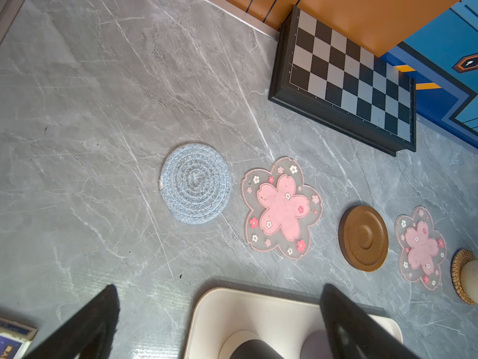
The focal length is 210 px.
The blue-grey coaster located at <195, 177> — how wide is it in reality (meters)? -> 0.103 meters.
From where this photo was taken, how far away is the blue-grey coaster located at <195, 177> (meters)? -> 0.295 meters.
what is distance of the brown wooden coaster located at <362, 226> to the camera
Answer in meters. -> 0.376 meters.
